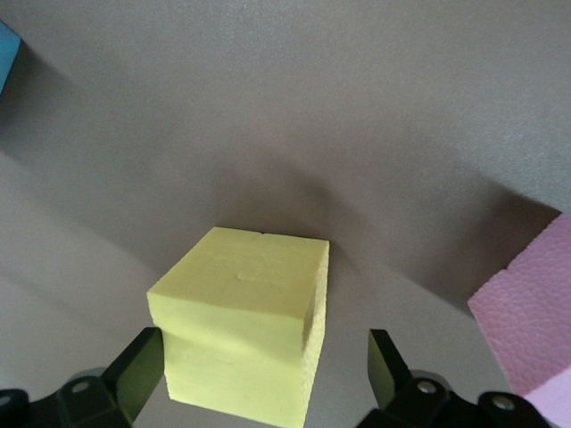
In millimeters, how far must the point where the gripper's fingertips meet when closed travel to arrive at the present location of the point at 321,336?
33

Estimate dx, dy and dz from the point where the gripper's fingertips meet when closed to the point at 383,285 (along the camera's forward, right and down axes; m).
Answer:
(0.018, 0.060, -0.026)

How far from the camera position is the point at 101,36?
0.16m

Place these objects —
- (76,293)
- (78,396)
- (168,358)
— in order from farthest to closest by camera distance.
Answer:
(76,293) → (168,358) → (78,396)

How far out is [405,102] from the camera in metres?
0.15

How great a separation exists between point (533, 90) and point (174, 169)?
0.16 meters

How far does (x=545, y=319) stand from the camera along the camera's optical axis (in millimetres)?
132

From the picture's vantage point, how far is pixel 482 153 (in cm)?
14.9

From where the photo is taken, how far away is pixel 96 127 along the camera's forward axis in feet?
0.57

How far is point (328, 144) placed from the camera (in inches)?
6.25

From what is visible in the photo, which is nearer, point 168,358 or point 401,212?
point 168,358

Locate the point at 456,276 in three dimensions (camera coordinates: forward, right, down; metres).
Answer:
(0.173, 0.085, 0.030)

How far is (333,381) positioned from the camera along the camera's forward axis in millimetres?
214

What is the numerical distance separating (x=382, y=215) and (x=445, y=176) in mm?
33

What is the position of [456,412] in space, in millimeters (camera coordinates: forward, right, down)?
(100, 49, 57)

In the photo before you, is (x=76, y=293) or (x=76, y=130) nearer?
(x=76, y=130)

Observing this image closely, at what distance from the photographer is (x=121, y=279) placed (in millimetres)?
211

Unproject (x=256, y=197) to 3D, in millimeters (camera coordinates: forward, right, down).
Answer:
(175, -16, -10)

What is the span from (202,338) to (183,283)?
2.3 centimetres

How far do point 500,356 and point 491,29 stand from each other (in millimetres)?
130

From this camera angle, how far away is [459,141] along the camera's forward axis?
5.85 inches

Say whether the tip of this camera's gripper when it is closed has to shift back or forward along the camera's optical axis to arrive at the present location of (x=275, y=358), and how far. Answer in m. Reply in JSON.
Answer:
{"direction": "back", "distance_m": 0.035}

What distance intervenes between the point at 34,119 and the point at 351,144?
0.16 meters

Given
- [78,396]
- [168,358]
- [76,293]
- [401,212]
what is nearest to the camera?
[78,396]

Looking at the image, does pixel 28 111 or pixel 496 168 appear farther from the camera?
pixel 28 111

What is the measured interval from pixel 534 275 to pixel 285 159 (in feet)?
0.40

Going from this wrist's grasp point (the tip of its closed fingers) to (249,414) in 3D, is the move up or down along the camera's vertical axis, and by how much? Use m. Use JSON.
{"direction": "down", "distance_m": 0.020}
